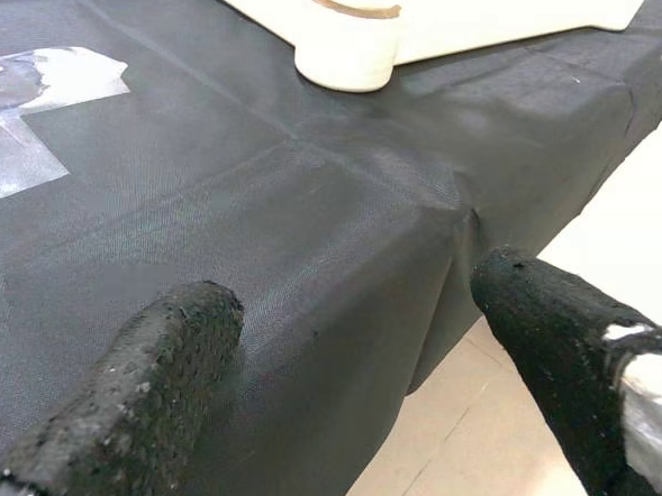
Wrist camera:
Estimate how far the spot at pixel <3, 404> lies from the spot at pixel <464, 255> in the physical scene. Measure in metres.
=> 0.156
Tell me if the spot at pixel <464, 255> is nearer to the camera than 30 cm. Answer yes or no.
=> yes
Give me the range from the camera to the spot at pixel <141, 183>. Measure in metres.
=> 0.164
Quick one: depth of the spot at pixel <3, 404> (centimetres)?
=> 10.0
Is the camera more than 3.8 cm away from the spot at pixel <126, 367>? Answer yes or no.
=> yes
